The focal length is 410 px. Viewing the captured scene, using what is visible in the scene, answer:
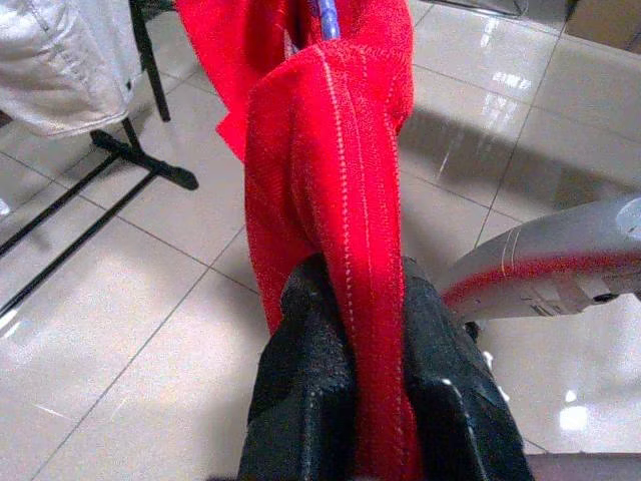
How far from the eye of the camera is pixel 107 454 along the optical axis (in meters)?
0.747

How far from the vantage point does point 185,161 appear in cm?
113.2

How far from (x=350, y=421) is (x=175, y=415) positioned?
33.19 inches

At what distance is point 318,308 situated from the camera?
6.5cm

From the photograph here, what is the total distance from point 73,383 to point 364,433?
3.084 feet

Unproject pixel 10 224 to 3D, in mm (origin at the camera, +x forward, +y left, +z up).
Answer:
(995, 773, 45)

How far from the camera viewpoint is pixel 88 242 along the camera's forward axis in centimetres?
97.8

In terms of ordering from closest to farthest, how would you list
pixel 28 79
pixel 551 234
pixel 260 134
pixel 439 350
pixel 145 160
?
1. pixel 439 350
2. pixel 260 134
3. pixel 551 234
4. pixel 28 79
5. pixel 145 160

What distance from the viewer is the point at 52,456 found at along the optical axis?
742mm

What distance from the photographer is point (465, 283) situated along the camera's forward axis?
514 millimetres

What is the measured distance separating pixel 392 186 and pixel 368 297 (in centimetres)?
1.9

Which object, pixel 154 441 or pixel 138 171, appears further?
pixel 138 171

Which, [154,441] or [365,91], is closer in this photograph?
[365,91]

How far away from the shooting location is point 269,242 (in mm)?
108

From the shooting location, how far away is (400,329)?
0.061 meters

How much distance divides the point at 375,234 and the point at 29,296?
1.076 meters

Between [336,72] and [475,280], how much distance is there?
46.4cm

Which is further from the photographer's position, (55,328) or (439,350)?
(55,328)

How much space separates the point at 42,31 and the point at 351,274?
2.709 ft

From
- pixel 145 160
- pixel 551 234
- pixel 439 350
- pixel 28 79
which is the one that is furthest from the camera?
pixel 145 160

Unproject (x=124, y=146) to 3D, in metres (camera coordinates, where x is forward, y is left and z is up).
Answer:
(1.105, 0.546, 0.263)

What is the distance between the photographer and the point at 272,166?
9.2 centimetres

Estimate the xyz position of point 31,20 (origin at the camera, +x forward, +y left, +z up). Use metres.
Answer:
(0.639, 0.463, 0.352)
